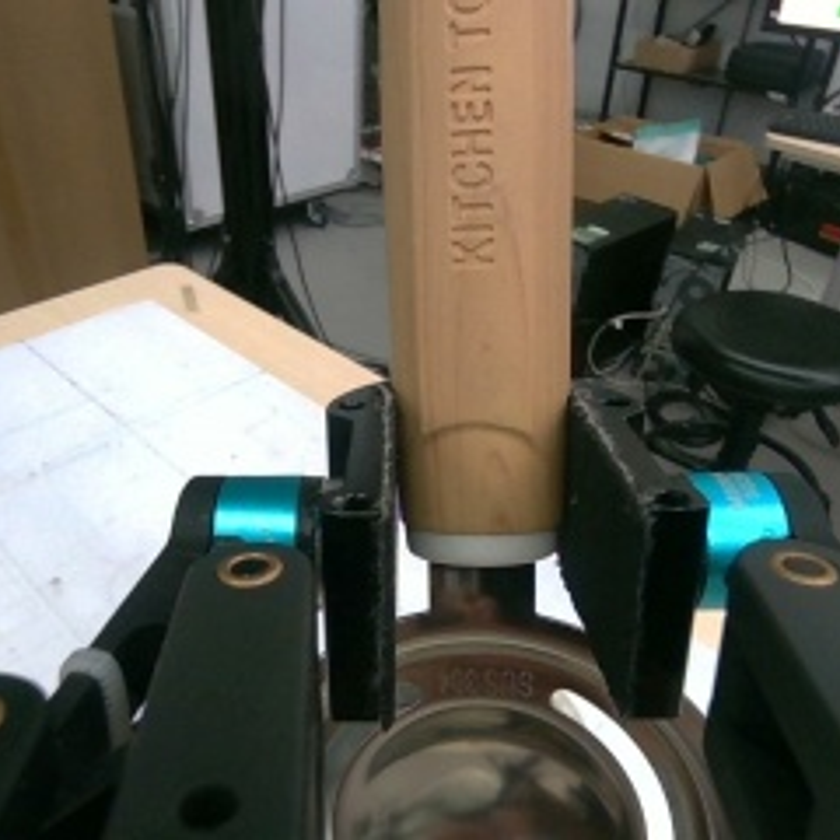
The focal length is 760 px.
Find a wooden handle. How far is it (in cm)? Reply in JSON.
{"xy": [474, 54], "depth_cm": 8.9}
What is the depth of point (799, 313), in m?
1.26
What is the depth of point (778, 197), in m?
2.76
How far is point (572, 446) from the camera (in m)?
0.10
